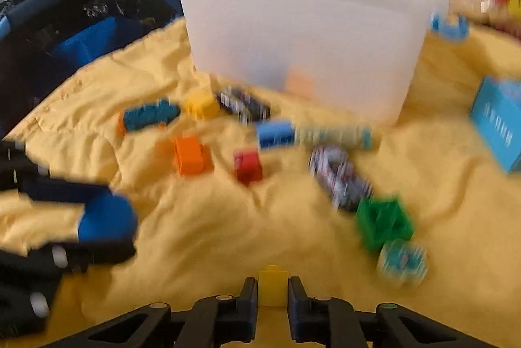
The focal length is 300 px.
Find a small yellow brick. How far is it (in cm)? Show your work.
Position in the image: (273, 286)
Edges: (271, 308), (273, 265)
Size in pixels = sqrt((273 - 271)**2 + (308 - 265)**2) = 43 px
True size ~ 2.0 cm
Distance from the camera = focal length * true size / size in pixels = 300 * 2.0 / 43 = 14.0 cm
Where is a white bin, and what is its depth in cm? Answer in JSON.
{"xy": [308, 36], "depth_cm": 22.9}
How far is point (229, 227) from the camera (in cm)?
20.8
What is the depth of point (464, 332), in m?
0.155
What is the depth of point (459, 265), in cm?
18.1
